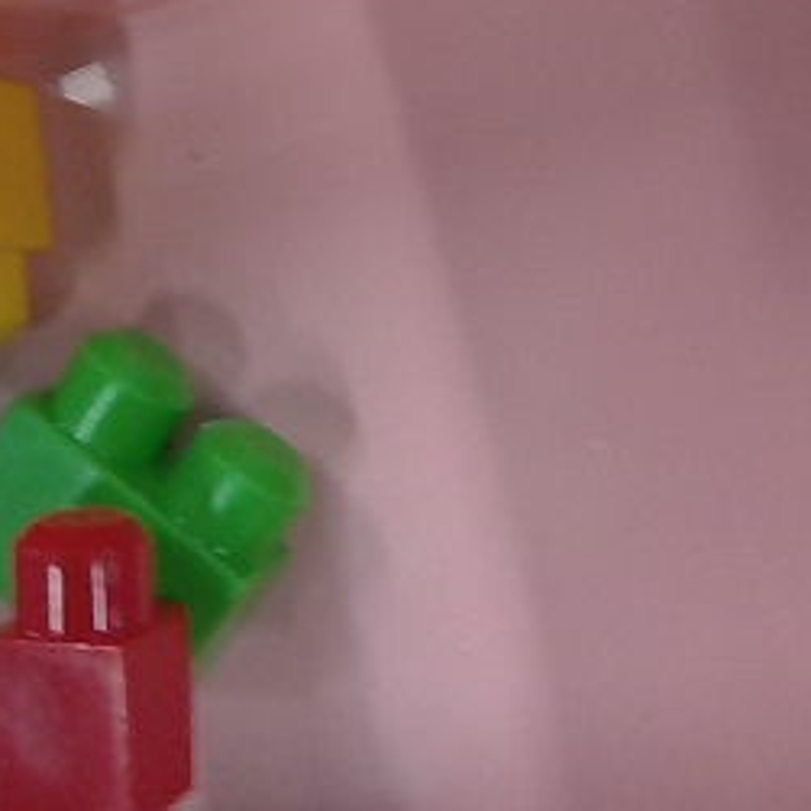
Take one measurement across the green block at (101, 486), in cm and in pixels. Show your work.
True size ≈ 6.4 cm
Edges: (7, 412), (247, 602)
Size in the image = sqrt((247 - 7)^2 + (602 - 412)^2) = 306 px
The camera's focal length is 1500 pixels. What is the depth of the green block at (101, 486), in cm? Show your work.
Distance from the camera = focal length * true size / size in the image = 1500 * 6.4 / 306 = 31.4 cm
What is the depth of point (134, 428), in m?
0.312
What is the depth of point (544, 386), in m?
0.312
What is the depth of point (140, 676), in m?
0.280
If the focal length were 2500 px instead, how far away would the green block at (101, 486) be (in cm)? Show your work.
Distance from the camera = focal length * true size / size in the image = 2500 * 6.4 / 306 = 52.3 cm
